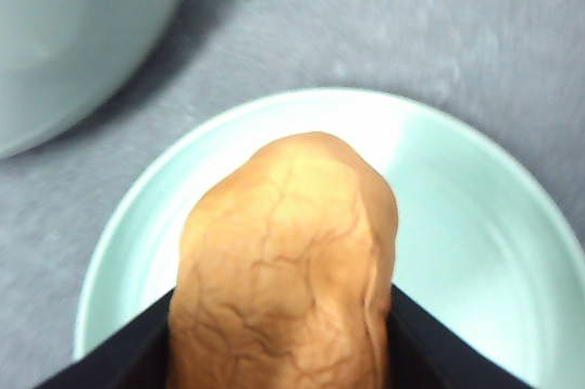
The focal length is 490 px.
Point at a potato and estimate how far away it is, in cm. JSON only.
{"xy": [279, 308], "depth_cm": 8.5}
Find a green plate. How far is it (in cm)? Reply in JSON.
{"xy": [492, 259], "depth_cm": 20.2}
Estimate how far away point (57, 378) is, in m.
0.080
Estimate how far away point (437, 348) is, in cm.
9.1
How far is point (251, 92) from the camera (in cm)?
24.9
